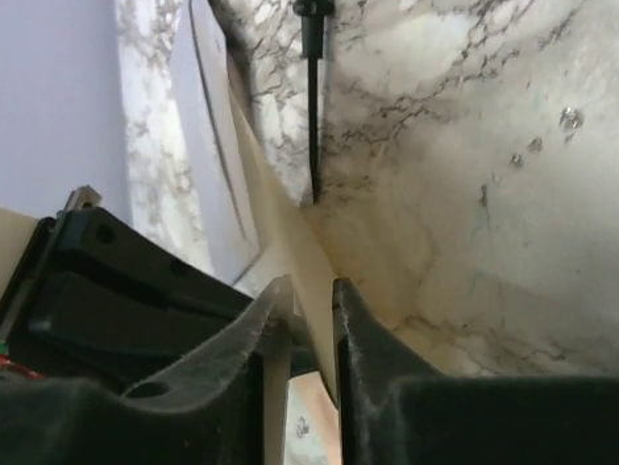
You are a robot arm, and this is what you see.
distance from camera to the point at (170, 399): 0.07 m.
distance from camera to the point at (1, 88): 0.73 m.
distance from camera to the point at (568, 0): 0.12 m.
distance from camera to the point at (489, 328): 0.16 m.
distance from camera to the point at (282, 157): 0.28 m.
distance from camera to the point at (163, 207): 0.58 m.
